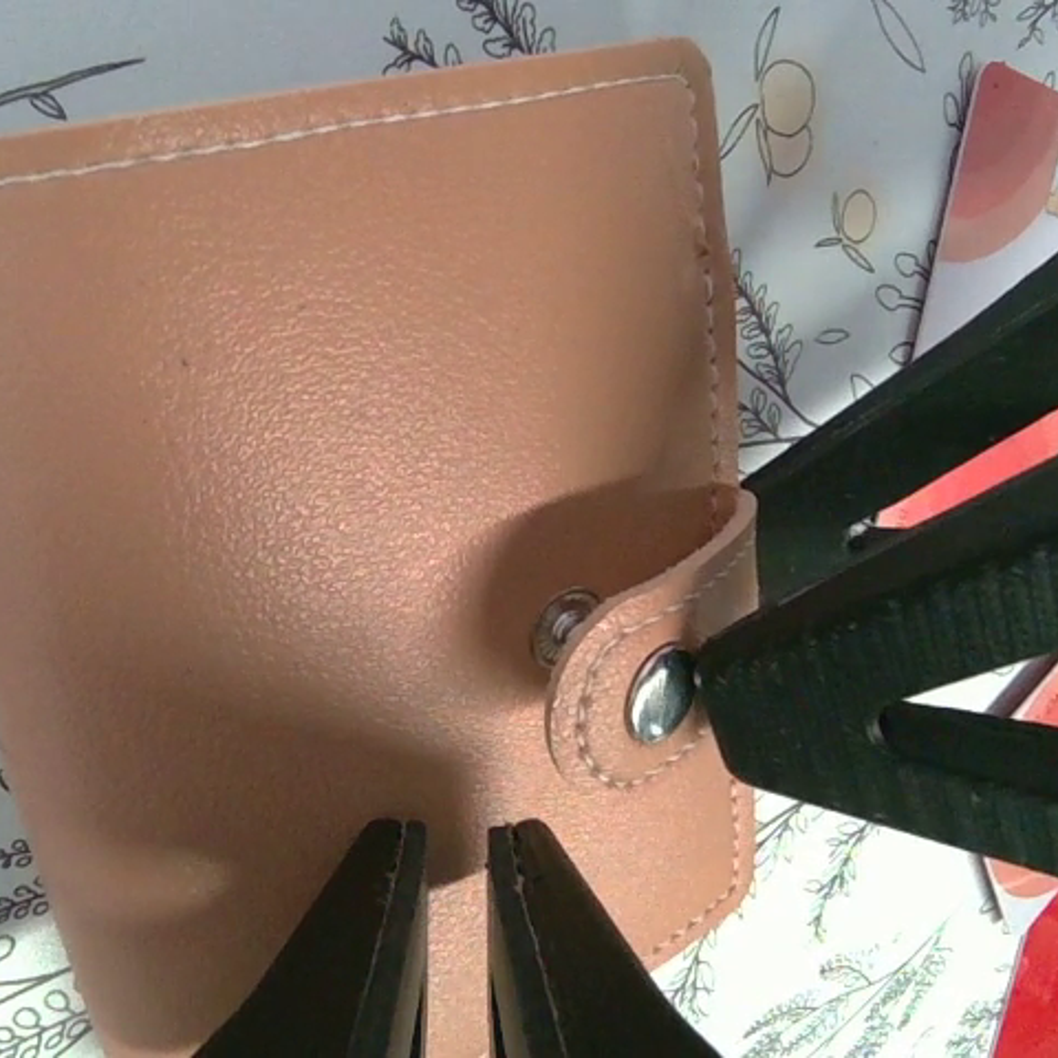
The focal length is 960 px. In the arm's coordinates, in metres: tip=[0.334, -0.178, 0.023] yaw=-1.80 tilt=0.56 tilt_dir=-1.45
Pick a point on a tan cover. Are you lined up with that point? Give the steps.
Tan cover: at (298, 336)
Where the gripper would land: (456, 866)
Offset right in the image ≈ -0.014 m
Offset up in the image ≈ 0.053 m
Image right, in the arm's axes = (cos(yaw), sin(yaw)) = (cos(-1.80), sin(-1.80)) = (-0.227, -0.974)
Image up, in the arm's axes = (-sin(yaw), cos(yaw)) = (0.974, -0.227)
Move = offset right × image right + offset up × image up = -0.014 × (-0.227, -0.974) + 0.053 × (0.974, -0.227) = (0.055, 0.002) m
Goal = tip + move = (0.334, -0.178) + (0.055, 0.002) = (0.389, -0.176) m
Length of the move = √(0.055² + 0.002²) = 0.055 m
Lined up (within 0.02 m)? 0.055 ≥ 0.02, so no
